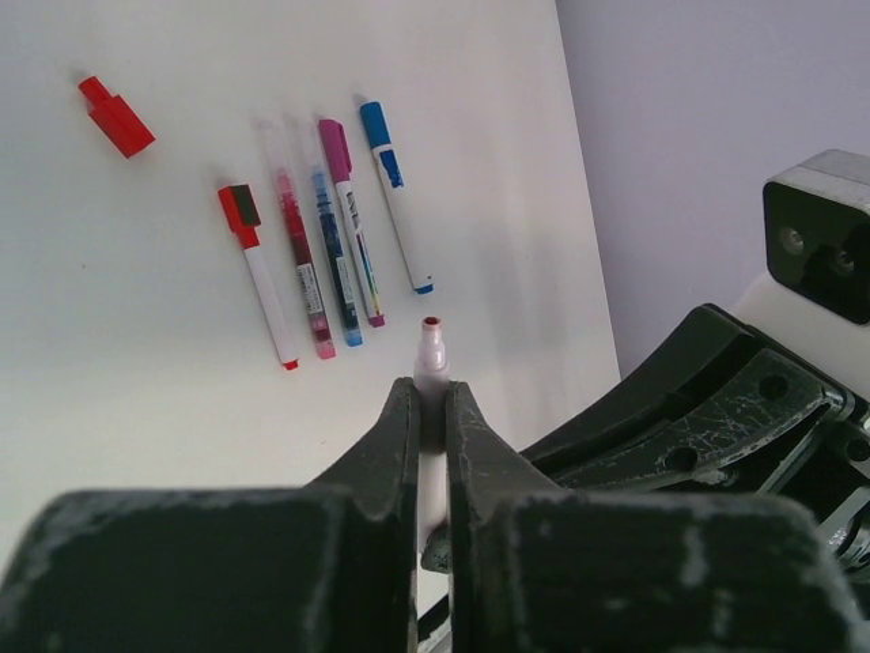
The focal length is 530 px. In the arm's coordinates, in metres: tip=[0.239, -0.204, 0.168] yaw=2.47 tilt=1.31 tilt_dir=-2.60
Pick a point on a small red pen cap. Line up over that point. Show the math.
Small red pen cap: at (110, 112)
Going straight down, the gripper lands at: (158, 422)
Gap right in the image ≈ -0.044 m
Gap up in the image ≈ 0.134 m
Image right, in the arm's axes = (cos(yaw), sin(yaw)) = (cos(2.47), sin(2.47)) = (-0.783, 0.622)
Image up, in the arm's axes = (-sin(yaw), cos(yaw)) = (-0.622, -0.783)
Move = gap right × image right + gap up × image up = -0.044 × (-0.783, 0.622) + 0.134 × (-0.622, -0.783) = (-0.049, -0.132) m
Goal = tip + move = (0.239, -0.204) + (-0.049, -0.132) = (0.190, -0.336) m
Distance to move = √((-0.049)² + (-0.132)²) = 0.141 m
Lined up before moving (within 0.02 m)? 0.141 ≥ 0.02, so no
